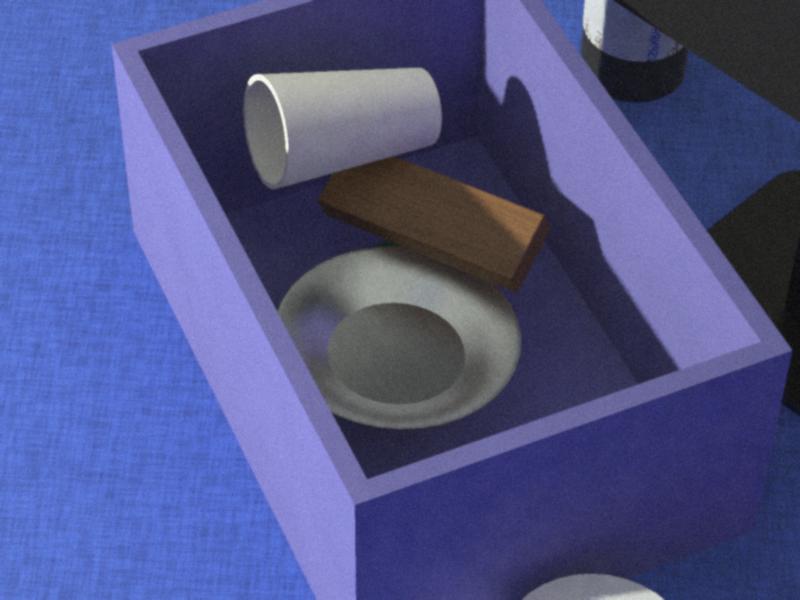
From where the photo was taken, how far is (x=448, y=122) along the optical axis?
5.206 feet

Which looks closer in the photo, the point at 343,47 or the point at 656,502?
the point at 656,502

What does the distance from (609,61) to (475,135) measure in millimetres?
107

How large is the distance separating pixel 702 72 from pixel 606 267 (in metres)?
0.262

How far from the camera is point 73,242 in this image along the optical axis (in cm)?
154.5

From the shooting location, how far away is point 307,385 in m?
1.248

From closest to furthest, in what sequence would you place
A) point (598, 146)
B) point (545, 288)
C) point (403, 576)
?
point (403, 576)
point (598, 146)
point (545, 288)

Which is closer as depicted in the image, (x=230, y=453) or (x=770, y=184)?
(x=230, y=453)

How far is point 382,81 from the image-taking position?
1439mm

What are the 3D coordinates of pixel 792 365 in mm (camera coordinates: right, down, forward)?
(248, 41, 1467)

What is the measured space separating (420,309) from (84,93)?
33.5cm

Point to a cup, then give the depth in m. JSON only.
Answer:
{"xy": [336, 120], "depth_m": 1.415}

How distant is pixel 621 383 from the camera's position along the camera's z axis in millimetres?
1465

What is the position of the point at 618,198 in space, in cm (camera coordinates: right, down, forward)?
(13.2, -6.1, 140.1)

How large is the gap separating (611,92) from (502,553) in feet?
1.498

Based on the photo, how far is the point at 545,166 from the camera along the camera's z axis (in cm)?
150.1

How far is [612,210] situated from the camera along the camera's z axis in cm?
141.6

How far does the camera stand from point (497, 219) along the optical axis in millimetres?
1437
